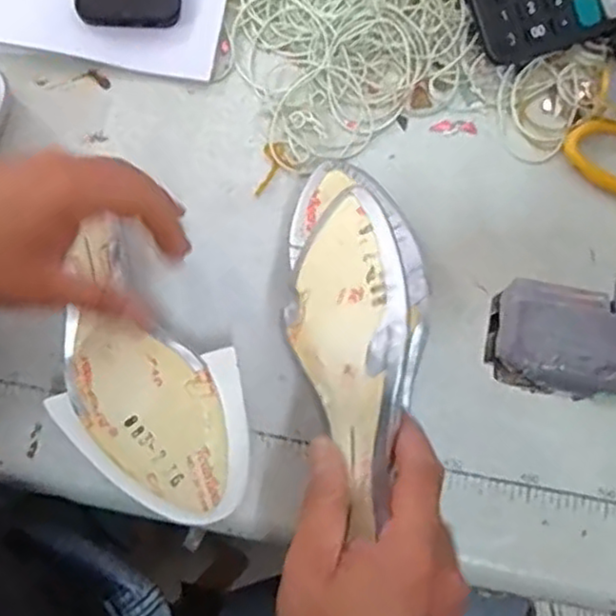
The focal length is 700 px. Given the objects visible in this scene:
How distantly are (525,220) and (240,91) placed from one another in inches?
8.71

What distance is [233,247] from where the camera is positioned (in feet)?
1.57

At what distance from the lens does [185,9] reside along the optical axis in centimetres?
49.4

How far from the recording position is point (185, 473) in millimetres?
436

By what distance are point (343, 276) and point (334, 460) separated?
0.10 metres

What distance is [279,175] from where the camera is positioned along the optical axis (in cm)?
48.7

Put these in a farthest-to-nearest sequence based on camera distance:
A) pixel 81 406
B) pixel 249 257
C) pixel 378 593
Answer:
pixel 249 257 → pixel 81 406 → pixel 378 593

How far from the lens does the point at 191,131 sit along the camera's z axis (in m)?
0.49

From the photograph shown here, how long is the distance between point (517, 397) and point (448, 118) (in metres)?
0.20

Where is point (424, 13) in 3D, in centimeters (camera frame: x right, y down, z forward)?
(8.3, -21.0, 48.9)

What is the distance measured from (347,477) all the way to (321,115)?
9.95 inches

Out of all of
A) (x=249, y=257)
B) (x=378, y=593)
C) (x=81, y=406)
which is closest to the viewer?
(x=378, y=593)

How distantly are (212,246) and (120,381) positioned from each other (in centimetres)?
11.3

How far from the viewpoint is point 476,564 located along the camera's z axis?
465 mm

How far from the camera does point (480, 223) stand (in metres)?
0.49

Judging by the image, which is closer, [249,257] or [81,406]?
[81,406]

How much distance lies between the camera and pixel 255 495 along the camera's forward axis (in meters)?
0.46

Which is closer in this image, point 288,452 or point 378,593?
point 378,593

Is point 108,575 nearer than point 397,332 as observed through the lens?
No

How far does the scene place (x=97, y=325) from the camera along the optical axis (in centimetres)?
43.6

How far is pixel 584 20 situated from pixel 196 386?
0.36 metres

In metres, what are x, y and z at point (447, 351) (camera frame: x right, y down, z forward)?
(0.095, 0.029, 0.481)

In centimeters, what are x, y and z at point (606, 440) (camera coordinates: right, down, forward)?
(19.4, 8.5, 46.5)
